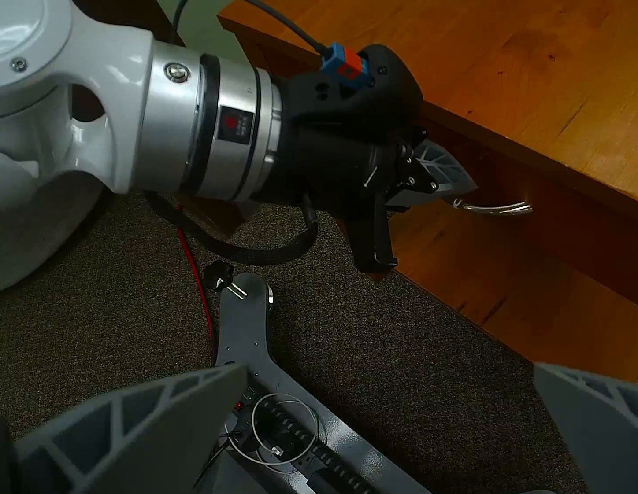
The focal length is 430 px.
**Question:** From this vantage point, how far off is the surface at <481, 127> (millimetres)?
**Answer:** Around 255 mm.

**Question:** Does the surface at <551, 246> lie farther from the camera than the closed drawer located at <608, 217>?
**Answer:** yes

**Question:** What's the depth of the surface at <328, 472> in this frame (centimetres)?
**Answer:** Maybe 62.5 cm.

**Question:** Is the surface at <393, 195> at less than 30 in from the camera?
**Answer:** yes

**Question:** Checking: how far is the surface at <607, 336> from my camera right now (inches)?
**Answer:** Somewhere near 23.7 in.

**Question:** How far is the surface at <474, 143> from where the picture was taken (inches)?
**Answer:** Maybe 11.0 in.

